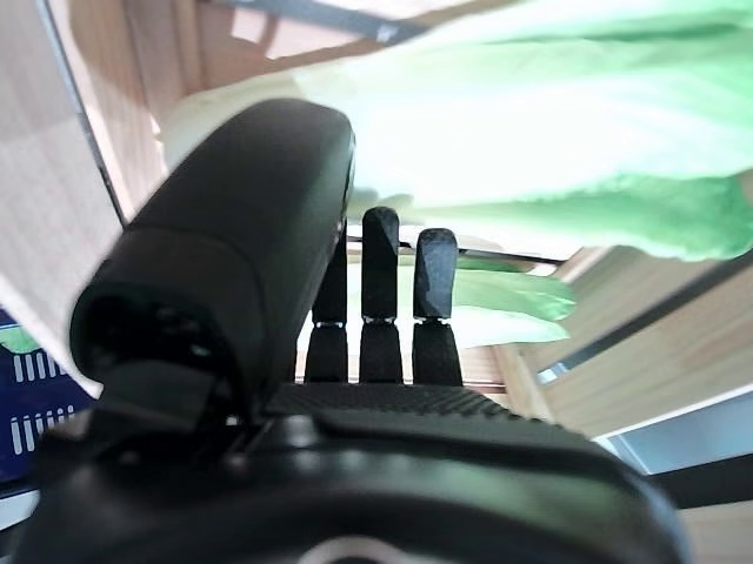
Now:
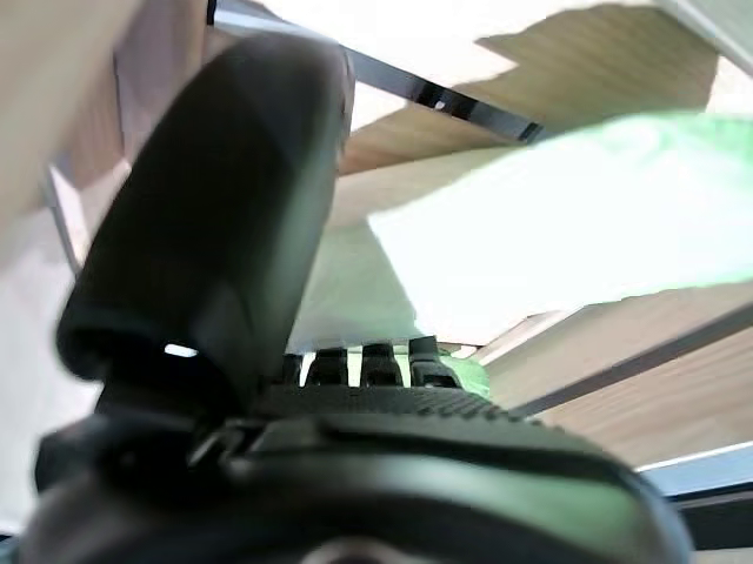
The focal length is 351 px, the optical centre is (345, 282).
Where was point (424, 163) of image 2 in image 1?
out of view
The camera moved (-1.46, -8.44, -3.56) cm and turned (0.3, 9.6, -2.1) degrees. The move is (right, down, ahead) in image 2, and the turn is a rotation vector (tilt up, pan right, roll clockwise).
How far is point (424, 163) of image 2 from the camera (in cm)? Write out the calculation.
Match in image 1: out of view, so can't triangulate
Depth by eye ≈ 16.6 cm
